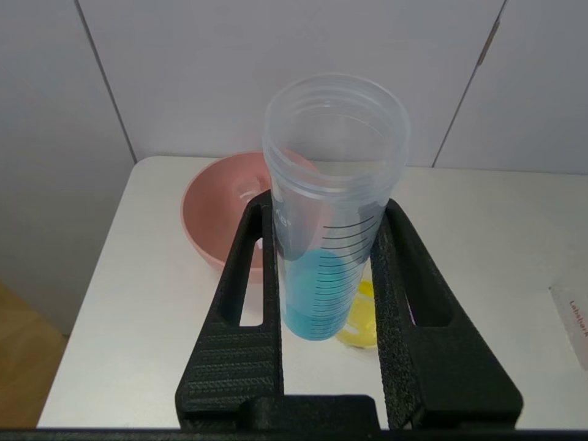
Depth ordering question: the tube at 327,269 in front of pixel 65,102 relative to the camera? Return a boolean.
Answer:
true
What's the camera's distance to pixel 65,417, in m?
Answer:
0.340
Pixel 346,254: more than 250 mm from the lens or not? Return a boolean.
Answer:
false
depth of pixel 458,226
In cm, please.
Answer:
47.6
